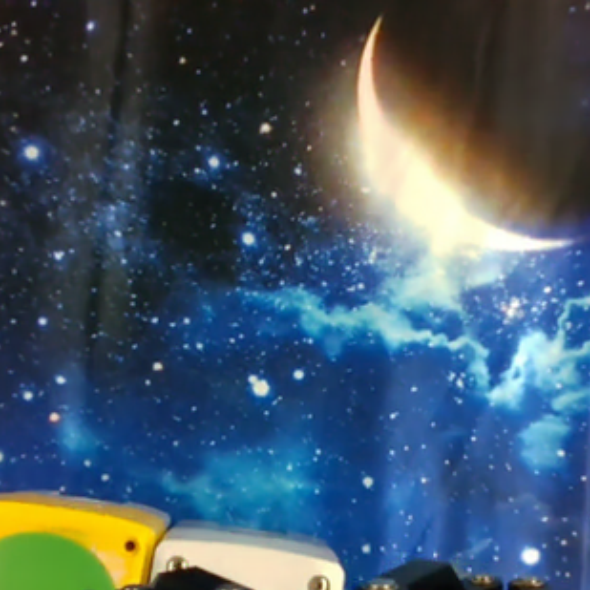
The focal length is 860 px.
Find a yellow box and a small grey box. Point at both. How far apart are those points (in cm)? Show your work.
Yellow box: at (46, 571), depth: about 29.9 cm
Small grey box: at (256, 560), depth: about 31.8 cm
Difference across the image: about 7.1 cm
Depth difference = 31.8 - 29.9 = 1.9 cm
Distance = sqrt(difference across the image^2 + depth difference^2) = sqrt(7.1^2 + 1.9^2) = 7.3 cm
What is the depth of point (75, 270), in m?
0.391
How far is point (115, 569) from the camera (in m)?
0.317
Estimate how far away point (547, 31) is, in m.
0.415
